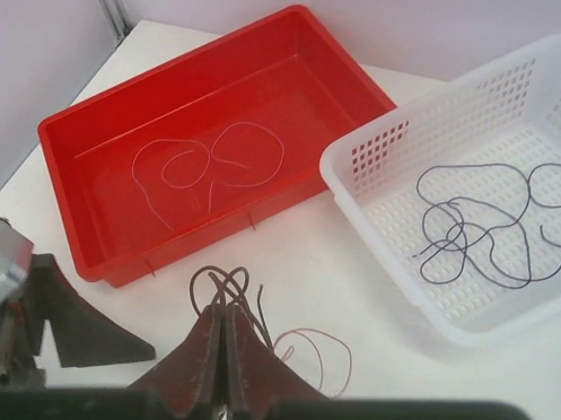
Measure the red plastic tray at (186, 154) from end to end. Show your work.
Actual size ≈ 44.3 cm
Endpoints: (61, 212), (364, 73)
Size in pixels = √((364 − 61)² + (212 − 73)²) = 333 px
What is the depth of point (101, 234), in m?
0.629
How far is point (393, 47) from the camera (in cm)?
65.9
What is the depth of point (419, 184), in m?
0.584
